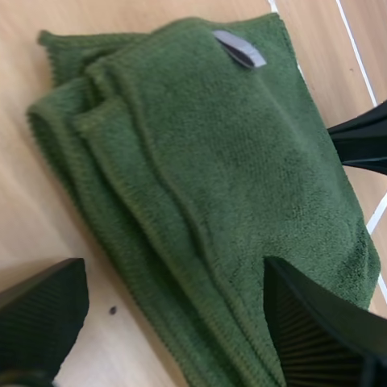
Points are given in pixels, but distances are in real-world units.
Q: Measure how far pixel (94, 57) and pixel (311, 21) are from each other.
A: 0.242 meters
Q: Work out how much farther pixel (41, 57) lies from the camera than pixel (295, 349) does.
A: 0.041 meters
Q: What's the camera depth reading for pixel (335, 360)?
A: 0.064 meters
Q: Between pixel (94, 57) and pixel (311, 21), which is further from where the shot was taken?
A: pixel (311, 21)
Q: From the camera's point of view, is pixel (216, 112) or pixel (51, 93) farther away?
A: pixel (216, 112)
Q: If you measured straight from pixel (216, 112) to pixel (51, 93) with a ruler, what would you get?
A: 0.067 meters
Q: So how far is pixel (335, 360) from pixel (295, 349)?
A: 0.021 meters
